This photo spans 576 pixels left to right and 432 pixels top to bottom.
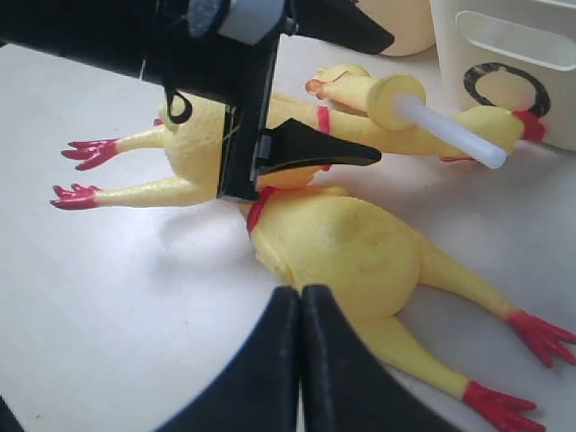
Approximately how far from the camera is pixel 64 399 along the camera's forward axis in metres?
0.40

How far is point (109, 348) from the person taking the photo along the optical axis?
0.41m

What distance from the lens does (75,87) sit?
602 mm

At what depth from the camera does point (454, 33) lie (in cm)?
33.7

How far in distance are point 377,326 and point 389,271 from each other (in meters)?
0.04

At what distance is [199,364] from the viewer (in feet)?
1.25

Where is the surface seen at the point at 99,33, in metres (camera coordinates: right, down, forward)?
(-0.082, -0.079, 0.218)

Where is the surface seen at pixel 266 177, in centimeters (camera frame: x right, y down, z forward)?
(-1.5, -2.7, 35.4)

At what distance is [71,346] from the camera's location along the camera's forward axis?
1.396 feet

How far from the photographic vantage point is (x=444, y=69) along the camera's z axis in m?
0.39

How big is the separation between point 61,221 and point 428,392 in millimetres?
372

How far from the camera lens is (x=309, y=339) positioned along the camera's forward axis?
0.09 m

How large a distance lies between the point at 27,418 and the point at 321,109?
0.33 meters

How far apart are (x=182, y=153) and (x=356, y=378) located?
0.29 meters

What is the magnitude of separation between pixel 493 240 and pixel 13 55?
0.65 meters

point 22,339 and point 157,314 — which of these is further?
point 22,339

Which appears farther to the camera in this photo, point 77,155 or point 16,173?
point 16,173

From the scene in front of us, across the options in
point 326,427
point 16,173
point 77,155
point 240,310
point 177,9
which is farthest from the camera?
point 16,173

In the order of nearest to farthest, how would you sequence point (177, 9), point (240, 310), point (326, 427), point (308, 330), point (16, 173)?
point (326, 427) → point (308, 330) → point (177, 9) → point (240, 310) → point (16, 173)

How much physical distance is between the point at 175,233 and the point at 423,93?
0.24 m

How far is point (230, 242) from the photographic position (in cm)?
42.5

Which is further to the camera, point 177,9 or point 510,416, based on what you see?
point 510,416

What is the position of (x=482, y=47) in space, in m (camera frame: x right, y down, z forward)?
(0.130, -0.113, 0.329)
